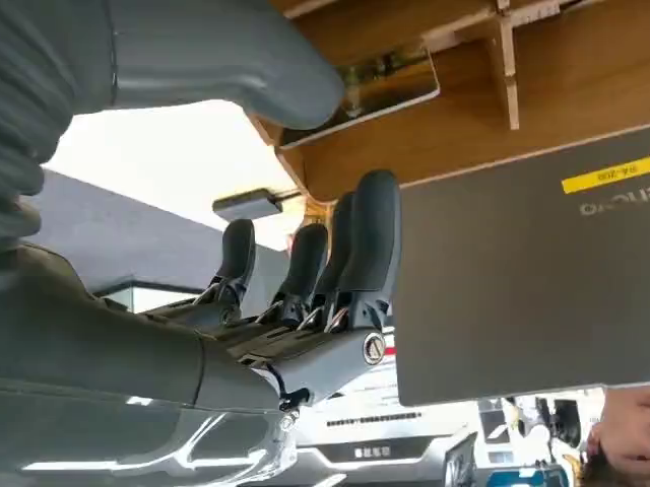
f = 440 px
what depth is the point at [557, 286] at
Measure in centimetres. Answer: approximately 29.7 cm
Camera-to-point at [442, 284] range? Measure in centimetres. Answer: approximately 33.7 cm
Estimate the distance that separates the point at [251, 180] and the point at [482, 327]. Measure in centimetres. Answer: approximately 29.7 cm
Depth check: which is nearer the camera, the point at [523, 328] or the point at [234, 172]? Answer: the point at [523, 328]
